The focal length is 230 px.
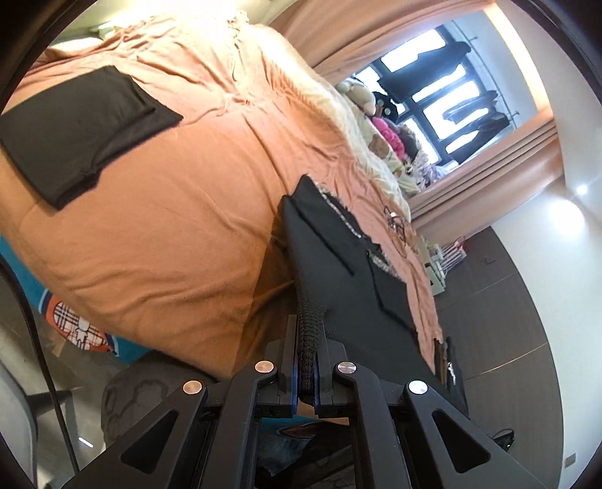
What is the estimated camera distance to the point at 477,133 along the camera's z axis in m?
1.524

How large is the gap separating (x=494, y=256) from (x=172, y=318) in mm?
2311

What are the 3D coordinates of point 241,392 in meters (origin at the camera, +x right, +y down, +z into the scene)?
(-0.018, 0.040, 0.060)

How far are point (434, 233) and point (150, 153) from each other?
7.032ft

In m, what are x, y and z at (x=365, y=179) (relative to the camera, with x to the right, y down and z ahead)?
(0.306, -0.391, 1.038)

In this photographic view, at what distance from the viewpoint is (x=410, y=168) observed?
1.646 metres

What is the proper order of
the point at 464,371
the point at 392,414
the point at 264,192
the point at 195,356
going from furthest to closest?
the point at 464,371 → the point at 264,192 → the point at 195,356 → the point at 392,414

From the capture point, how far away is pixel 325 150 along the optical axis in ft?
2.849

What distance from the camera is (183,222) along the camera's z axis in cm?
25.7

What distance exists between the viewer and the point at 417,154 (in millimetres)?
1649

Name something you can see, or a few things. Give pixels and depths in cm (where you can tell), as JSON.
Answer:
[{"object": "black garment", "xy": [350, 278]}, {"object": "orange bedspread", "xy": [158, 233], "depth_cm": 22.4}]

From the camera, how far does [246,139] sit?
467mm

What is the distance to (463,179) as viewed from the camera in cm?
145.4

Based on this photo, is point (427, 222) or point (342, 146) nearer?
point (342, 146)

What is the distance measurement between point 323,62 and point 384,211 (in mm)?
1143

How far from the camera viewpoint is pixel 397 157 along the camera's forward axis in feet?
5.401

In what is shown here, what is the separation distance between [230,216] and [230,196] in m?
0.041

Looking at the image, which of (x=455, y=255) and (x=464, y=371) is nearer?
(x=464, y=371)
